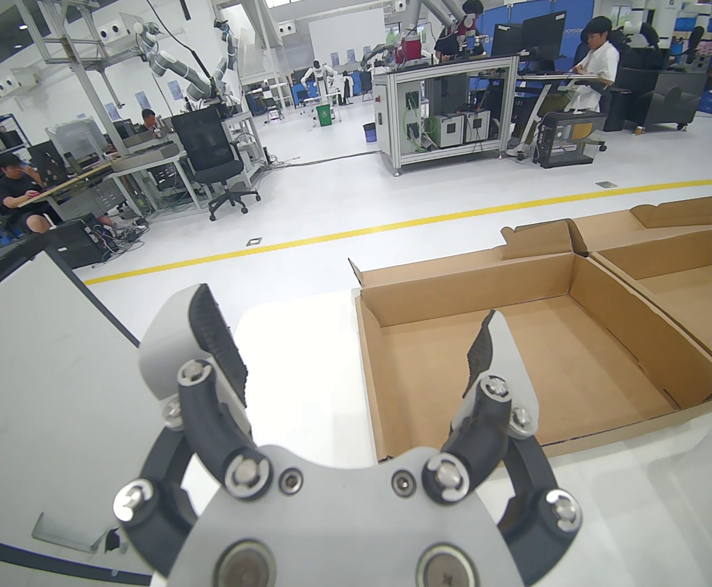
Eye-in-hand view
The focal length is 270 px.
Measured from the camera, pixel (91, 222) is 2.594 m away.
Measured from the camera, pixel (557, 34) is 1.996 m away.
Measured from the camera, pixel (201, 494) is 0.265 m away.
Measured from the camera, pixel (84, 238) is 2.507 m away.
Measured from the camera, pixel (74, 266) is 2.646 m away.
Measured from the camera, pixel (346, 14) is 4.617 m away.
